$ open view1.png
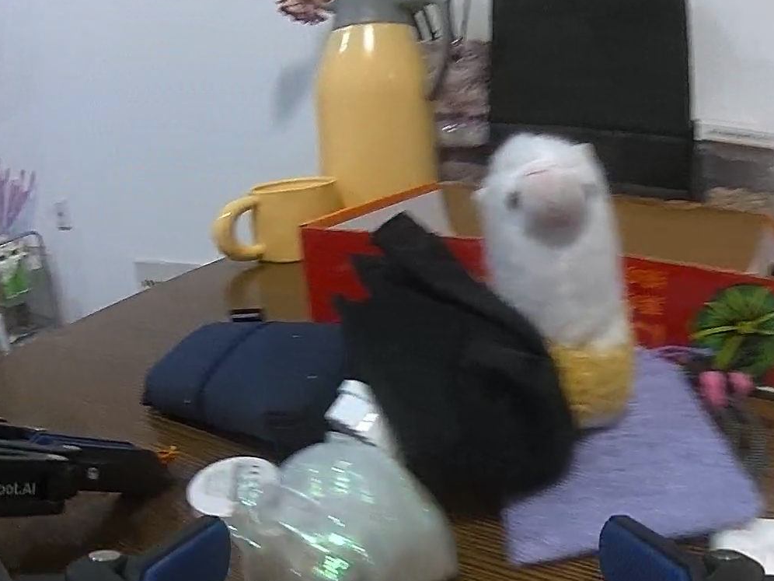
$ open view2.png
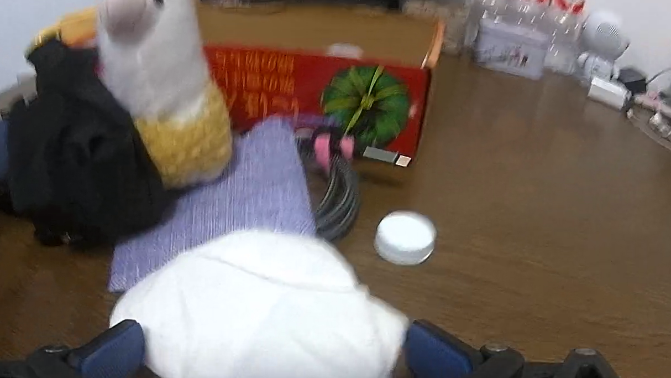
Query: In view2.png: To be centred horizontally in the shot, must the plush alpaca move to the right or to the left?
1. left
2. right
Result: 2
